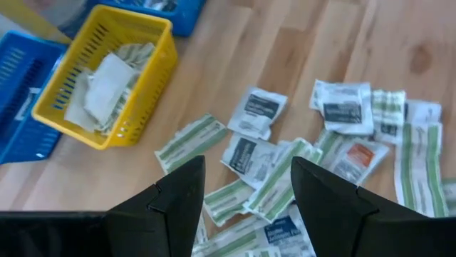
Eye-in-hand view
Question: In 3D, how far are the fingertips from the green-and-white strip at 204,132?
Answer: 15.7 centimeters

Question: Would the tool's pointing direction hit within 1.1 centimeters of the white square packet at 260,107? Reply YES or NO.
Answer: NO

Question: gripper cam: up or down to line up with the yellow bin at 116,27?
Answer: up

Question: How should the TCP move vertically in its camera image, up or down, to point straight at the blue bin at 30,54?
Answer: up

Question: From this vantage point, how far off is the white square packet at 260,107?
Answer: 25.5 centimeters

Question: how far in front of the tool tip is the blue bin at 30,54, along the approach
Answer: 24.3 centimeters

Question: Please tell me the depth of the yellow bin at 116,27 as seen from the camera.
Answer: 29.7 centimeters

Question: How much do the fingers need to go left or right to get in line with the blue bin at 30,54?
Answer: 29.3 centimeters to the left

